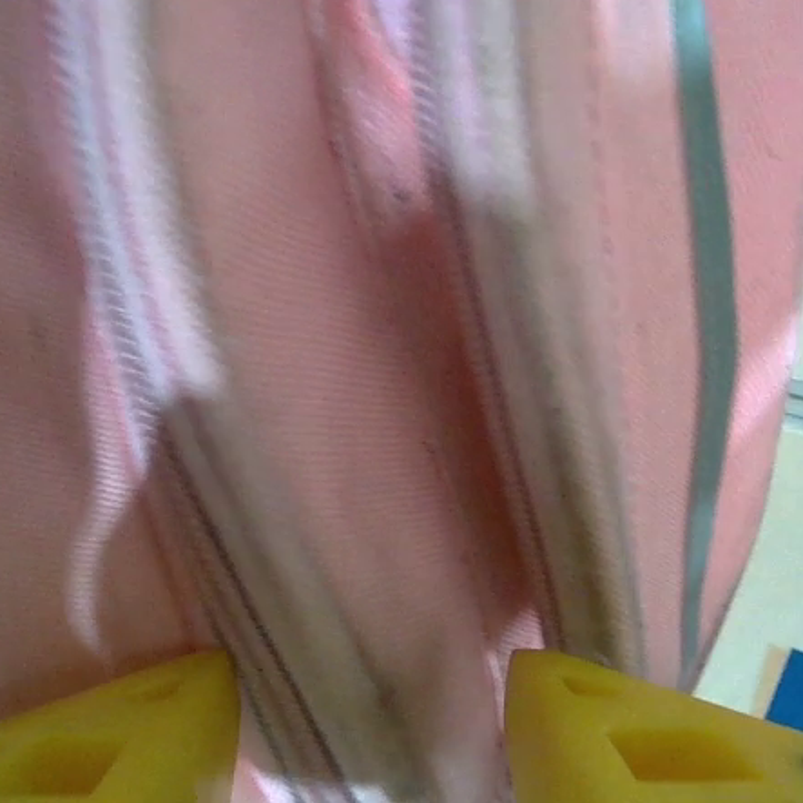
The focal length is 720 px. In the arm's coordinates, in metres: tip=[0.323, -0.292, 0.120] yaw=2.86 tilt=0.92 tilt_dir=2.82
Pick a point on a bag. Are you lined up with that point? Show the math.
Bag: at (327, 332)
Spot straight below the gripper: (369, 686)
Gap right in the picture: about 0.004 m
Gap up in the picture: about 0.046 m
Picture right, in the arm's axes = (cos(yaw), sin(yaw)) = (cos(2.86), sin(2.86)) = (-0.961, 0.278)
Picture up, in the arm's axes = (-sin(yaw), cos(yaw)) = (-0.278, -0.961)
Move = gap right * picture right + gap up * picture up = 0.004 * (-0.961, 0.278) + 0.046 * (-0.278, -0.961) = (-0.017, -0.043) m
Goal = tip + move = (0.323, -0.292) + (-0.017, -0.043) = (0.306, -0.335) m
Length of the move = sqrt((-0.017)^2 + (-0.043)^2) = 0.046 m
Lined up (within 0.02 m)? 0.046 >= 0.02, so no
